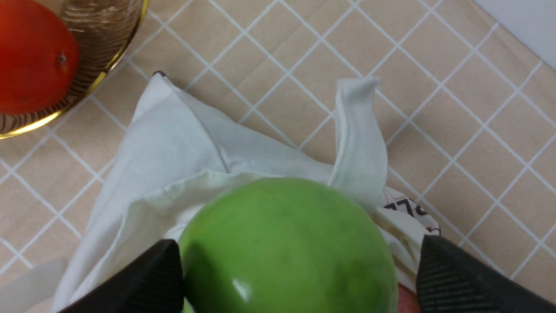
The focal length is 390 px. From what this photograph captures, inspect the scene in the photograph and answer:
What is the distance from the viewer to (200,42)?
1.051ft

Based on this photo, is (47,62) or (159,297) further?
(47,62)

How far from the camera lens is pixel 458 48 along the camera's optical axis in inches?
13.19

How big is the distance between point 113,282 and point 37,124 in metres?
0.229

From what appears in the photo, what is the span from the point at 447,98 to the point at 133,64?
0.257 m

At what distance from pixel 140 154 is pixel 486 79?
28.2 cm

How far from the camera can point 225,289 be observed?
10.6 cm

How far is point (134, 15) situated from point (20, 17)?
7.2 centimetres

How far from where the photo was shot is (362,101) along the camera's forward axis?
22.0 centimetres

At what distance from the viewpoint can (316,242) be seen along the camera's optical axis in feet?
0.356

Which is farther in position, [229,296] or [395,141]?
[395,141]

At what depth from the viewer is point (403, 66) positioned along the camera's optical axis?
0.330 meters

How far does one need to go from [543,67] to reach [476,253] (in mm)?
170

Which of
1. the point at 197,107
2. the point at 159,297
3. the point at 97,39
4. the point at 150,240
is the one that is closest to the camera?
the point at 159,297

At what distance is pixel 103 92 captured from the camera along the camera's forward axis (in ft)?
1.015

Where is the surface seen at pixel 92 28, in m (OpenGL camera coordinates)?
(-0.146, 0.102, -0.299)

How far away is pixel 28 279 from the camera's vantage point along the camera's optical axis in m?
0.286

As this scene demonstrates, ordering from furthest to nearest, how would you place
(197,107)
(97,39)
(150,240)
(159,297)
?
1. (97,39)
2. (197,107)
3. (150,240)
4. (159,297)

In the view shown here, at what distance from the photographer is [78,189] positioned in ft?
0.983

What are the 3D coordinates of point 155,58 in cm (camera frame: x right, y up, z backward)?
(-10.5, 8.4, -31.6)

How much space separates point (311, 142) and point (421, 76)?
0.108 metres

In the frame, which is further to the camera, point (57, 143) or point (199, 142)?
point (57, 143)

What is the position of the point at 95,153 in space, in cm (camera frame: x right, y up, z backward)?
(-14.6, 0.8, -30.3)
